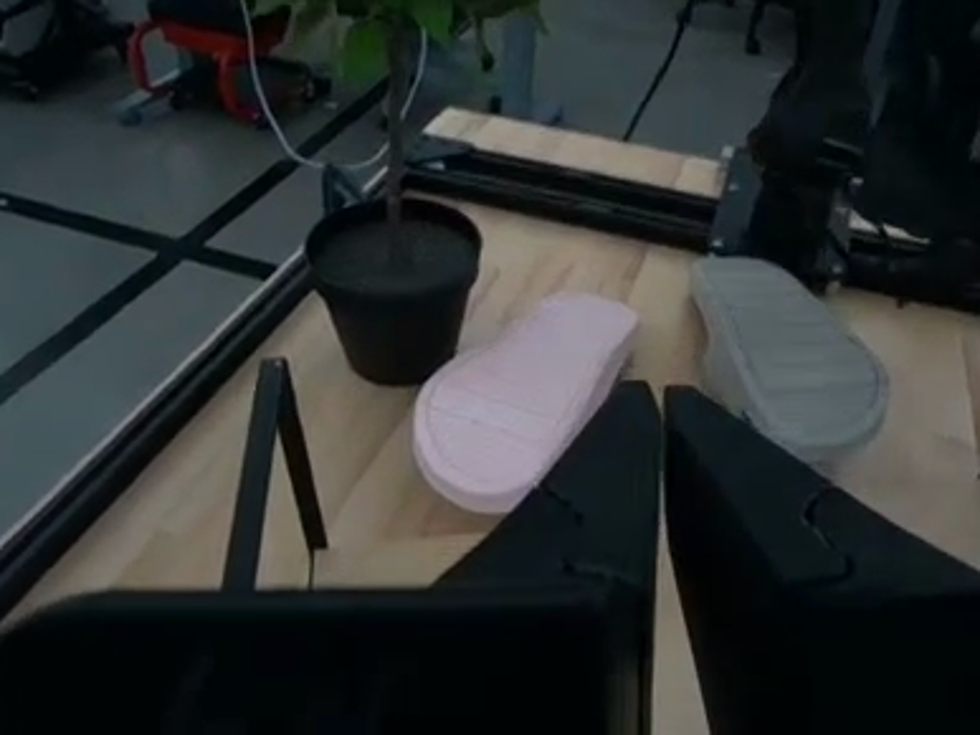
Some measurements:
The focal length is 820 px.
The Euclidean distance from the gripper fingertips to the pink slide is 40.0 centimeters.
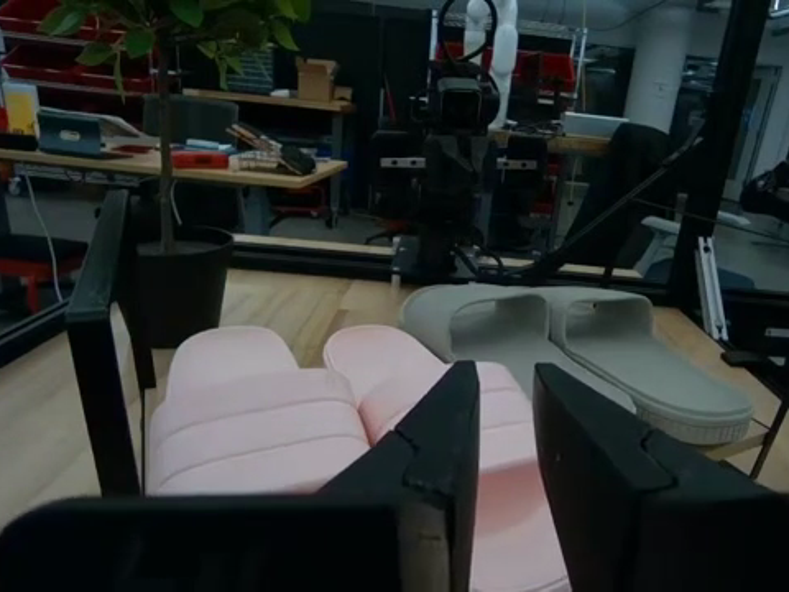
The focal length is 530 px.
The Euclidean distance from the gripper fingertips to the pink slide seen at <392, 369> is 24.4 centimeters.
